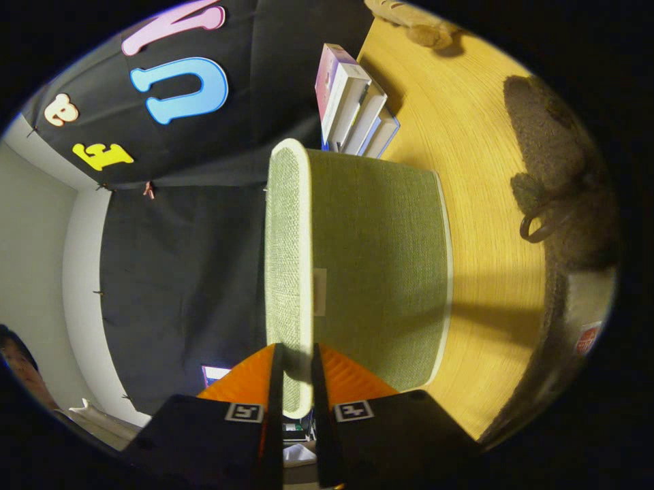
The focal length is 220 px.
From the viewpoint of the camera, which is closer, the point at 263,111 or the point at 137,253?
the point at 263,111

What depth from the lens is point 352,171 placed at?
18.0 cm

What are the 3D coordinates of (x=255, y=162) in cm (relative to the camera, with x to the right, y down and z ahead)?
(-33.0, -45.4, 95.9)

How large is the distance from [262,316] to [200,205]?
72.0 centimetres

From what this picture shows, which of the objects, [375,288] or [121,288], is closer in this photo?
[375,288]

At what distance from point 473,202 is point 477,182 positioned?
22 mm

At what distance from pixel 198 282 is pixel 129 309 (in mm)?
548

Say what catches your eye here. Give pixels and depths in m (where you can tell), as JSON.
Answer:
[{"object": "wooden table", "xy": [491, 272], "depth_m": 0.149}, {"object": "dark brown fuzzy shoe", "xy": [552, 150]}, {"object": "green fabric storage box", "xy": [379, 272], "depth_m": 0.176}, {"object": "white wall", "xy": [28, 252]}]

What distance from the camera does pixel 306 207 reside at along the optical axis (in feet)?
0.418

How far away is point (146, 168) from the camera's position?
0.824m

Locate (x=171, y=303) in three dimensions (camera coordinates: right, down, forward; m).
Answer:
(-0.784, 0.342, 0.899)

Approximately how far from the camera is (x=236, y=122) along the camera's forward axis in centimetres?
65.9

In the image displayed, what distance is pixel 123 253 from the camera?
2.978ft

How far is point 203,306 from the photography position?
92.0cm

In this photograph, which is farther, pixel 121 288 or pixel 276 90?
pixel 121 288

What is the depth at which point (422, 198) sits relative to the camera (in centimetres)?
19.8

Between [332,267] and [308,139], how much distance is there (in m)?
0.862

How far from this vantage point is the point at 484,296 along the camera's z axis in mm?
153
